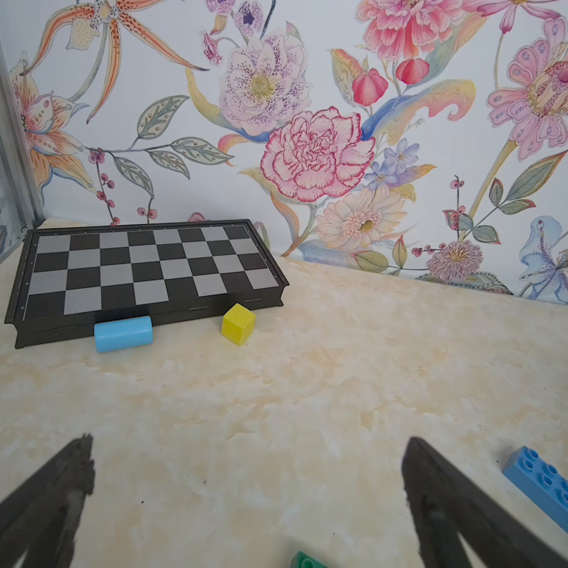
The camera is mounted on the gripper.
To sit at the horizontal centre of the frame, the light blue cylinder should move right.
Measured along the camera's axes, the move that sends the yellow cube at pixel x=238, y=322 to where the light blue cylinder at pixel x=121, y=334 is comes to 12.2 centimetres left, 0.8 centimetres down and 3.1 centimetres back.
